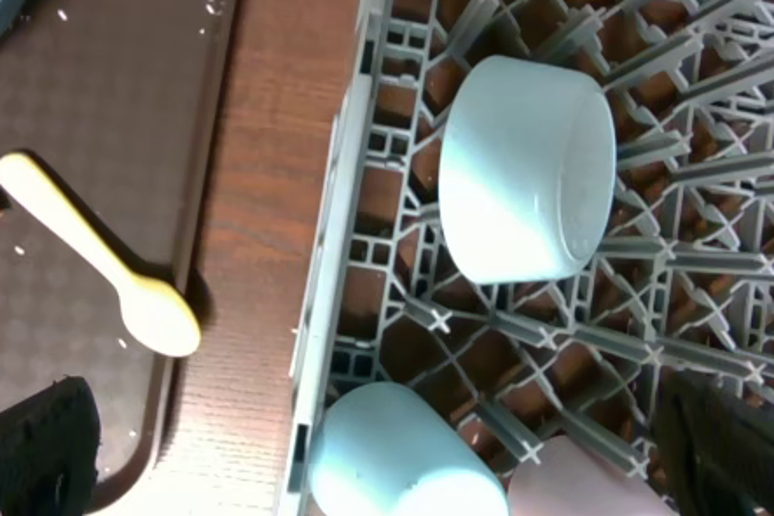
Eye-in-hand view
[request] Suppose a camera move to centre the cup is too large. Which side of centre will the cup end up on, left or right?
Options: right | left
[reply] left
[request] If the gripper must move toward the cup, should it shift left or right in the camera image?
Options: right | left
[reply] right
